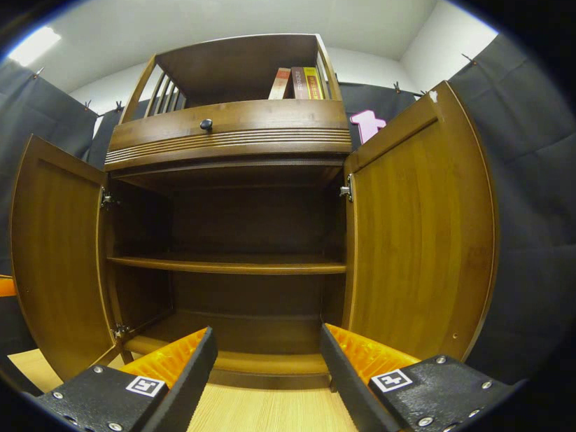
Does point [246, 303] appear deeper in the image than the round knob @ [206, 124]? Yep
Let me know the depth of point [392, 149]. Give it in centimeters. 26.2 centimeters
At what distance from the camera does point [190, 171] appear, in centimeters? 44.8 centimeters
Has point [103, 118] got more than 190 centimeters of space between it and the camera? Nope
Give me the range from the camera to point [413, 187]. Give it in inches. 8.9 inches
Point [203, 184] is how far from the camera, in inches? 25.1 inches
